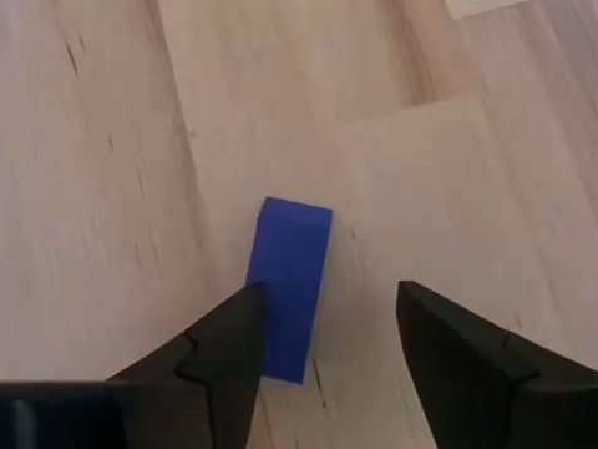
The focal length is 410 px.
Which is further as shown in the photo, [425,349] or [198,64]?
[198,64]

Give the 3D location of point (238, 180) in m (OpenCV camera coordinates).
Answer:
(-0.018, -0.013, 0.122)

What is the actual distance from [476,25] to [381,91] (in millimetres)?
39

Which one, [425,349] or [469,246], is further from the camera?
[469,246]

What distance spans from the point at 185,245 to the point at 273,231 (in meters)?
0.027

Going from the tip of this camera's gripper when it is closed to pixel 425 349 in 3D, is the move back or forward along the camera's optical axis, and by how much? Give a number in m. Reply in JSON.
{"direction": "back", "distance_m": 0.020}

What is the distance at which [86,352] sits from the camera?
114 millimetres

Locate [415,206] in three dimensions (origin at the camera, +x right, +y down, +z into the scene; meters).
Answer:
(0.034, -0.005, 0.119)

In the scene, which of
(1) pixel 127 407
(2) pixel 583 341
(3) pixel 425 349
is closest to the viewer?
(1) pixel 127 407

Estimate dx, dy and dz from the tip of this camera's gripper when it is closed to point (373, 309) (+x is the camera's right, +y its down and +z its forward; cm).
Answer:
(1.0, 0.5, 0.6)

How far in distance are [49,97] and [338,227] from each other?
100 mm

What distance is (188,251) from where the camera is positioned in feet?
0.388

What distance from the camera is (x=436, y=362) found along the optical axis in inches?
3.29

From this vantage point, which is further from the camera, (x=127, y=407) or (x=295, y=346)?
(x=295, y=346)

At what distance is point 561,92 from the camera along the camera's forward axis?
4.91 inches

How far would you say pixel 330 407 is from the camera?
110mm

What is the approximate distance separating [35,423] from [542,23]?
16.1cm

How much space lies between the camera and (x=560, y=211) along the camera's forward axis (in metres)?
0.119

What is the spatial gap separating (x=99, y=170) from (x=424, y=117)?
0.101 meters

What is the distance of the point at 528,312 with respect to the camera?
4.48 inches

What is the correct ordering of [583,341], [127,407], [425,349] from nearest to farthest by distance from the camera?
[127,407], [425,349], [583,341]

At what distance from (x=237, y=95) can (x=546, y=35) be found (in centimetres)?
10.0

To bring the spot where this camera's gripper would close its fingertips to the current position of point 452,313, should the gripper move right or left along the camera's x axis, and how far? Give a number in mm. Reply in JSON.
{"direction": "right", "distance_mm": 22}

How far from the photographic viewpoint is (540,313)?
114mm

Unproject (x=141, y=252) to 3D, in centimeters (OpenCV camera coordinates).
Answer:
(-4.6, 0.8, 11.8)

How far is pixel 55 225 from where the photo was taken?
0.394ft

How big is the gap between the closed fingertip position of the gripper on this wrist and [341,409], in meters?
0.031
